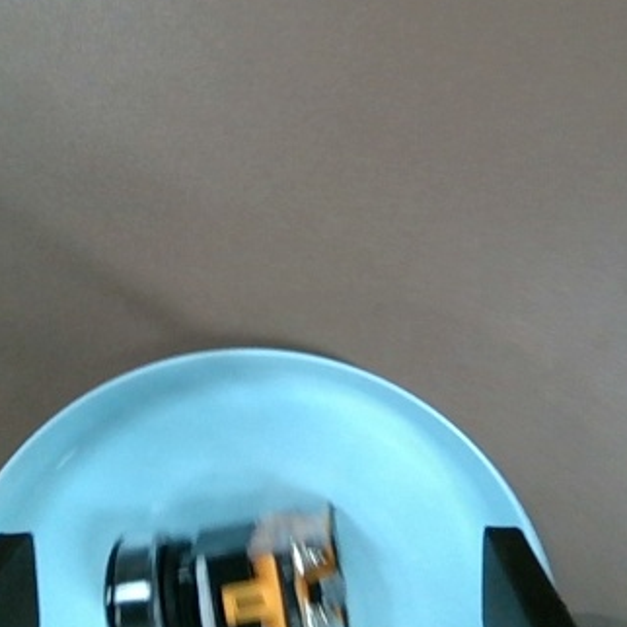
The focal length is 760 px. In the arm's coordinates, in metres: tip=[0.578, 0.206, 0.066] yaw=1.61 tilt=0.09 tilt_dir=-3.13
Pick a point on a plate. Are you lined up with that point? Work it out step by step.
Plate: pixel (265, 425)
Where the gripper would land: (280, 455)
Gap right in the picture ≈ -0.005 m
Gap up in the picture ≈ 0.010 m
Picture right, in the arm's axes = (cos(yaw), sin(yaw)) = (cos(1.61), sin(1.61)) = (-0.039, 0.999)
Picture up, in the arm's axes = (-sin(yaw), cos(yaw)) = (-0.999, -0.039)
Move = gap right · picture right + gap up · picture up = -0.005 · (-0.039, 0.999) + 0.010 · (-0.999, -0.039) = (-0.010, -0.005) m
Goal = tip + move = (0.578, 0.206) + (-0.010, -0.005) = (0.568, 0.201) m
Distance to move = √((-0.010)² + (-0.005)²) = 0.011 m
Lined up (within 0.02 m)? 0.011 < 0.02, so yes
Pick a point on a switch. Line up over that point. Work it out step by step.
Switch: pixel (236, 596)
Where the gripper would land: (280, 455)
Gap right in the picture ≈ -0.011 m
Gap up in the picture ≈ -0.030 m
Picture right, in the arm's axes = (cos(yaw), sin(yaw)) = (cos(1.61), sin(1.61)) = (-0.039, 0.999)
Picture up, in the arm's axes = (-sin(yaw), cos(yaw)) = (-0.999, -0.039)
Move = gap right · picture right + gap up · picture up = -0.011 · (-0.039, 0.999) + (-0.030) · (-0.999, -0.039) = (0.030, -0.010) m
Goal = tip + move = (0.578, 0.206) + (0.030, -0.010) = (0.608, 0.196) m
Distance to move = √(0.030² + (-0.010)²) = 0.032 m
Lined up already (within 0.02 m)? 0.032 ≥ 0.02, so no
